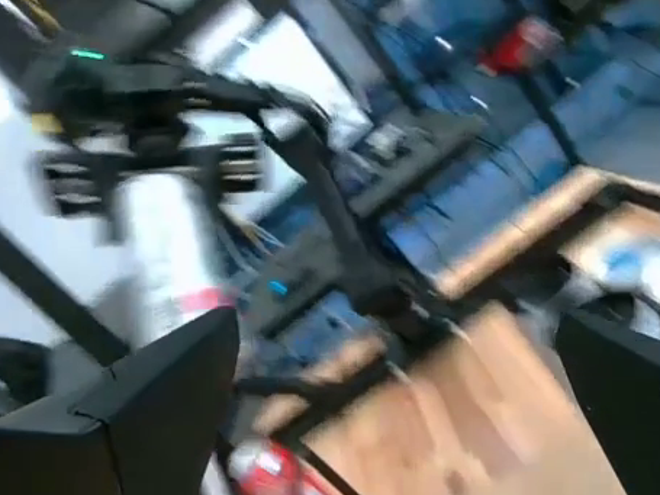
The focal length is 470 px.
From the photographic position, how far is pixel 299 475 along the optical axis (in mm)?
561

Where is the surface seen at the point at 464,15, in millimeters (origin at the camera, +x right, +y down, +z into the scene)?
(910, -1563, 3082)

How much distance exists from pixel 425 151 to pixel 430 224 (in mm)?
2409

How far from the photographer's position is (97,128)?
41.4 cm

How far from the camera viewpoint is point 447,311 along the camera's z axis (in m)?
0.700

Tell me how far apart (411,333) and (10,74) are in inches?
147.74

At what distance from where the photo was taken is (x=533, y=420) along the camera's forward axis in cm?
47.6

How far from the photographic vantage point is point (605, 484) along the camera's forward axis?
0.332 metres

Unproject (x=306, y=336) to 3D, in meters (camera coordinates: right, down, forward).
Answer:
(-0.150, 0.600, 3.215)

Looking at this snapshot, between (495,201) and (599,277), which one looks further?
(495,201)

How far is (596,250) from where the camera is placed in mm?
616

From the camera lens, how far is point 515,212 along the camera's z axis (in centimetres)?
270.6

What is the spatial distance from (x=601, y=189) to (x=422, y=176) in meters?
0.412

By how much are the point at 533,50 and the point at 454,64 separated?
42.93 inches

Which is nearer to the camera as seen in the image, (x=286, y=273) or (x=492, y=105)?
(x=286, y=273)

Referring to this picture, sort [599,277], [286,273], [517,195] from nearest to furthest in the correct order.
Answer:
1. [599,277]
2. [286,273]
3. [517,195]

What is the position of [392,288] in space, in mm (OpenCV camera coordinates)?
(87, 56, 644)

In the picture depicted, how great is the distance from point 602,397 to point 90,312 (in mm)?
712

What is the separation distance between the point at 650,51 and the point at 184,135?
3532 millimetres

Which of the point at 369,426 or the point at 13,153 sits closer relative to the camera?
the point at 369,426

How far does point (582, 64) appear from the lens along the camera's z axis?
3143mm

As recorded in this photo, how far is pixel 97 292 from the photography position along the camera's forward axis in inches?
132.03

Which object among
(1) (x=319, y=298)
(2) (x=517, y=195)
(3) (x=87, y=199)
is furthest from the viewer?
(2) (x=517, y=195)
